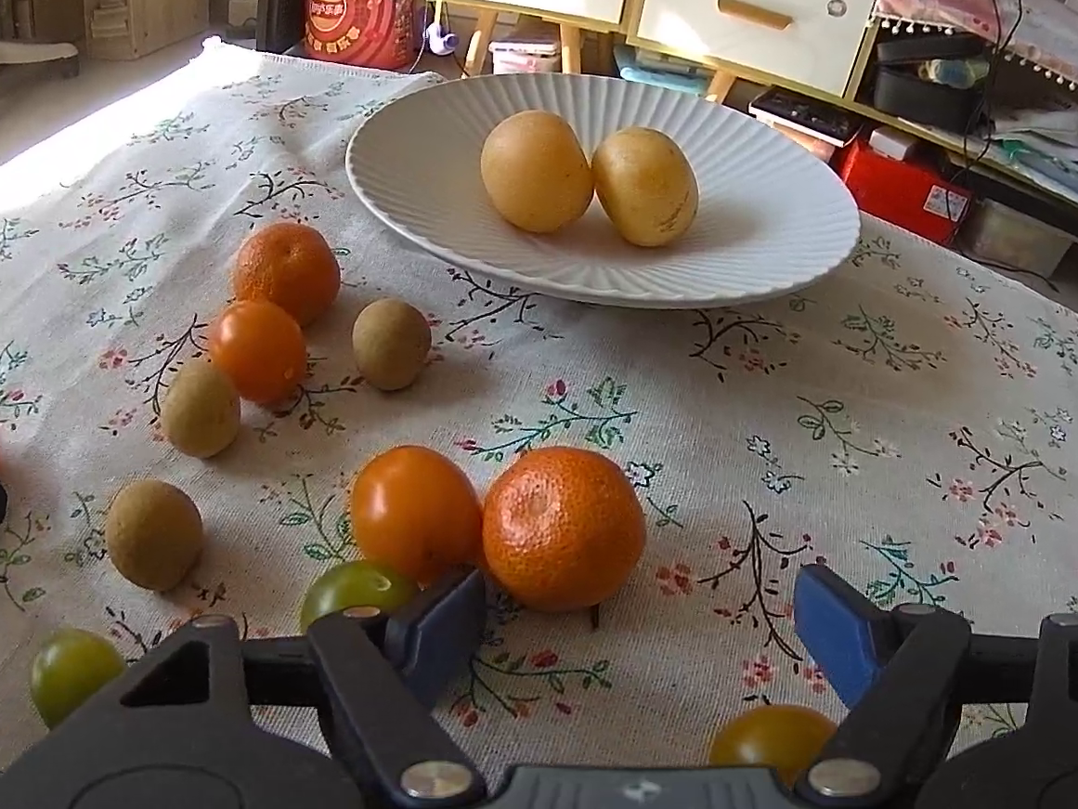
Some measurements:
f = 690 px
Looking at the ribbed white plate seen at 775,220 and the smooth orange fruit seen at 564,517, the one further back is the ribbed white plate.
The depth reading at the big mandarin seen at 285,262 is 20 centimeters.
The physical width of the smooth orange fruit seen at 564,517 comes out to 4 centimeters.
